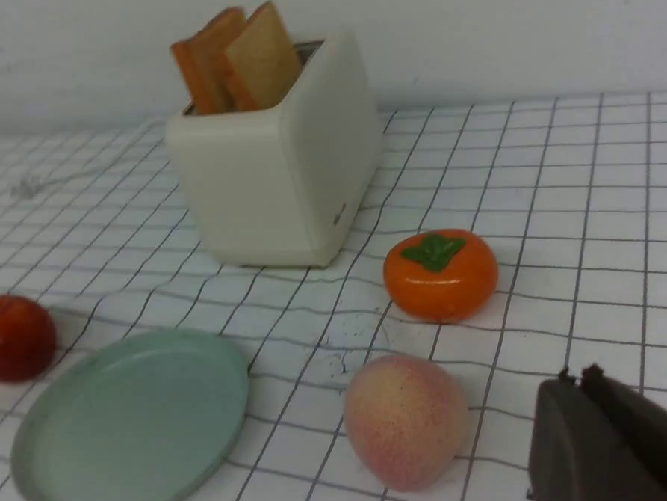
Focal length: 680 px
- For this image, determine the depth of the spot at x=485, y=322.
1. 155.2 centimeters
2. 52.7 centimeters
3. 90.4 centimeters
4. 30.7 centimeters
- 2. 52.7 centimeters
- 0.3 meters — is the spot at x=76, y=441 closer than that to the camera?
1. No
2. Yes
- 1. No
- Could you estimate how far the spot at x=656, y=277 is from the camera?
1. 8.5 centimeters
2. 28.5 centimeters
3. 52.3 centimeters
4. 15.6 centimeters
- 3. 52.3 centimeters
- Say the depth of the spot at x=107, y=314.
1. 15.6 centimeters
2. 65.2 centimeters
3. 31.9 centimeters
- 2. 65.2 centimeters
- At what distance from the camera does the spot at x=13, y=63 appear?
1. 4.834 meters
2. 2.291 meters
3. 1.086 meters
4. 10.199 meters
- 3. 1.086 meters
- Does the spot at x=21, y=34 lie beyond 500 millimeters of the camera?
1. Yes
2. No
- 1. Yes
